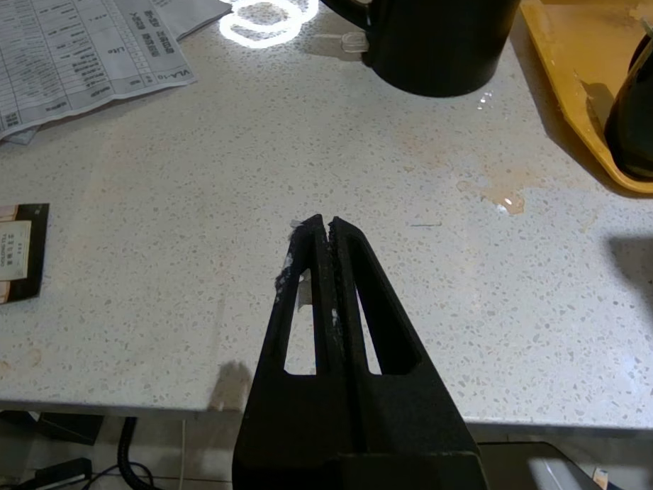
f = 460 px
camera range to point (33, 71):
43.6 cm.
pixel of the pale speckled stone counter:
(184, 204)
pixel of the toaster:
Not visible.
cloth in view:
Nope.
